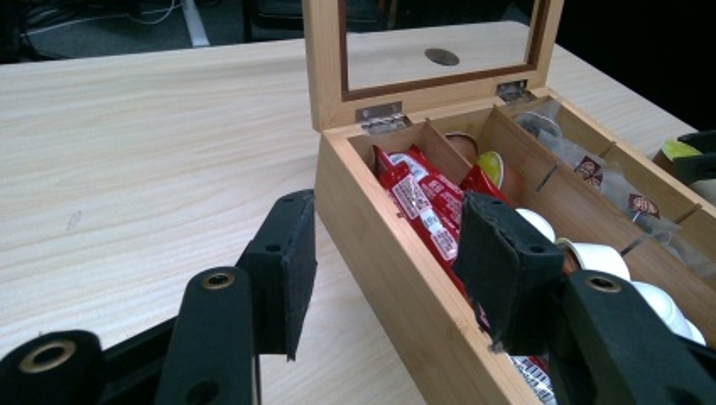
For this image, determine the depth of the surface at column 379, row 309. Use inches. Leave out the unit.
9.1
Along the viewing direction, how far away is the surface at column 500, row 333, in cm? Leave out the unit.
8.0
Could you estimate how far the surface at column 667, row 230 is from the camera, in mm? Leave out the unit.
252
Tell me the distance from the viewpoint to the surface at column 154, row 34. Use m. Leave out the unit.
1.579
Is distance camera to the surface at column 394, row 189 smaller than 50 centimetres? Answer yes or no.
Yes.
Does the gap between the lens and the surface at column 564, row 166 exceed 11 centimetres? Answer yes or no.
Yes.
